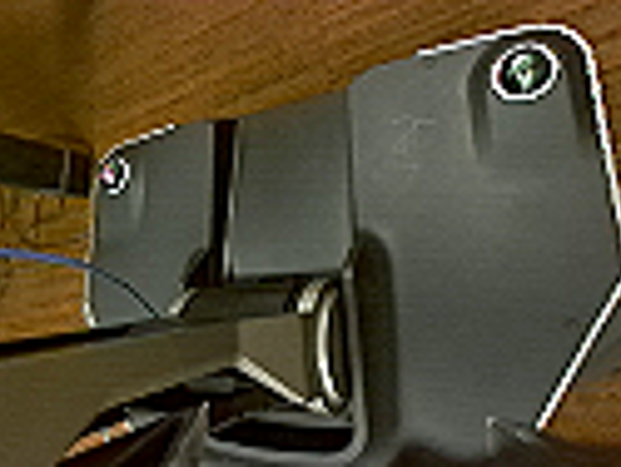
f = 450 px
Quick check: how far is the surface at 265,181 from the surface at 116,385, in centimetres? About 40.1 cm.
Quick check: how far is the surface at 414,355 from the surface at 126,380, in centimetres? About 28.2 cm.
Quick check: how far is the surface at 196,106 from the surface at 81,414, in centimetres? About 59.2 cm.
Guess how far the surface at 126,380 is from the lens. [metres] About 0.222 m.
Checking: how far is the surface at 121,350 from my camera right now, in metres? About 0.223 m.
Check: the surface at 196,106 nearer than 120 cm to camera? Yes.
